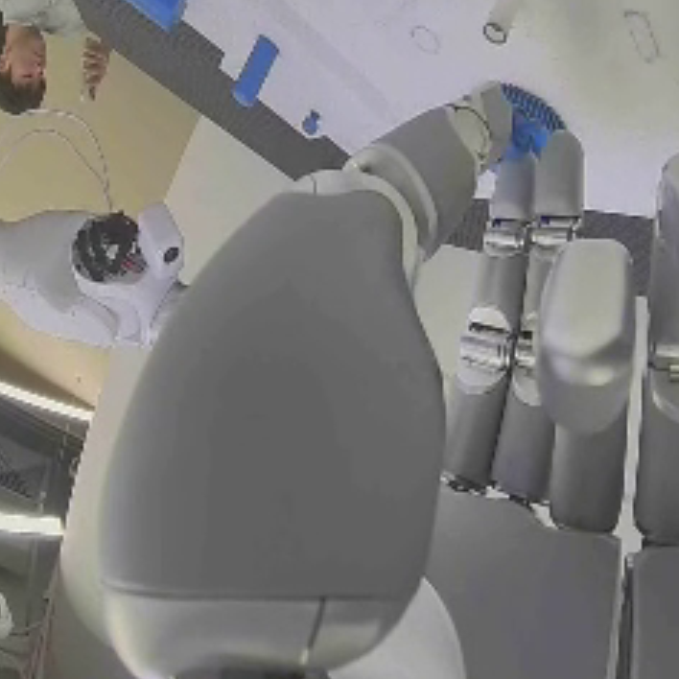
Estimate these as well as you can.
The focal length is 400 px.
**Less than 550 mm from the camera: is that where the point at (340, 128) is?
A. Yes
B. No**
A. Yes

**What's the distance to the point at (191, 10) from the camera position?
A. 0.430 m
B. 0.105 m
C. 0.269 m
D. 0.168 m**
C. 0.269 m

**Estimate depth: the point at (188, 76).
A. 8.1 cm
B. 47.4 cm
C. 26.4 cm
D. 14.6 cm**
B. 47.4 cm

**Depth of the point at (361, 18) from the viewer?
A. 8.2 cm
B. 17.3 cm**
B. 17.3 cm

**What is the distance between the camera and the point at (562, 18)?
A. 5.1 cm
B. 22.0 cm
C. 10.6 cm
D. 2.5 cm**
C. 10.6 cm

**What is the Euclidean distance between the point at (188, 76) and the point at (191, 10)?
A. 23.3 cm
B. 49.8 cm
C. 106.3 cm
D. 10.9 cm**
A. 23.3 cm

